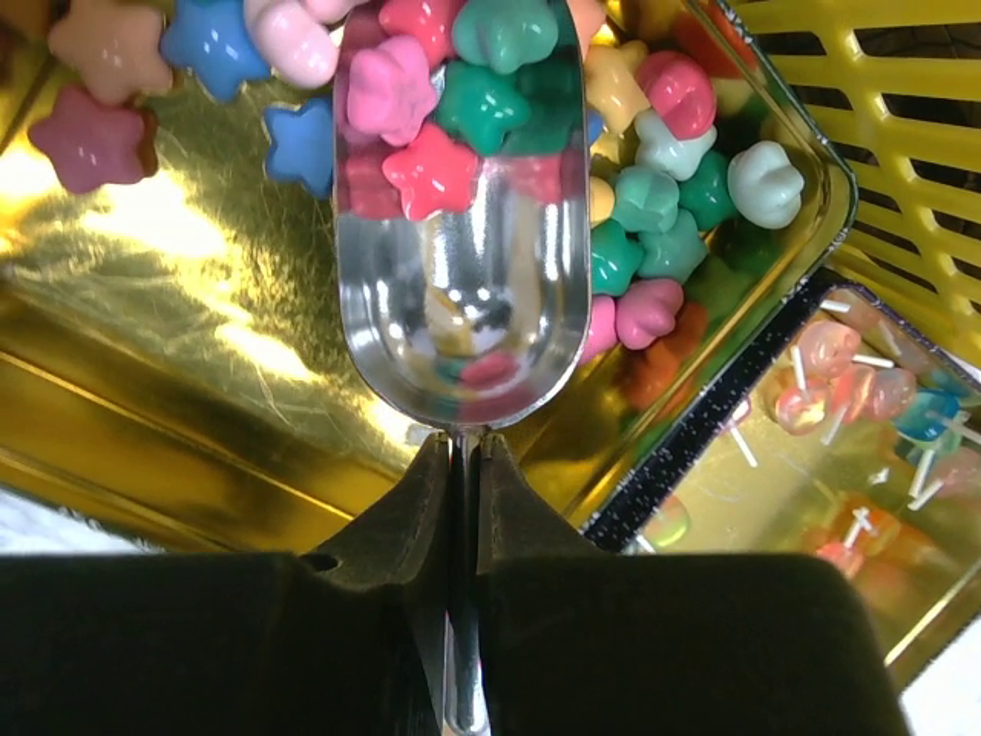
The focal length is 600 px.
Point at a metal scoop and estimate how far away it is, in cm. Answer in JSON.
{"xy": [465, 307], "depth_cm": 14.5}
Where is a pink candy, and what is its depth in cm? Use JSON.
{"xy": [390, 88], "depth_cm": 13.1}
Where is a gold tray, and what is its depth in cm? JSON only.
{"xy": [186, 399], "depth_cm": 17.4}
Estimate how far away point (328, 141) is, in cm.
14.4
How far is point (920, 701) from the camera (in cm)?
35.4
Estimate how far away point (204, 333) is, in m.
0.169
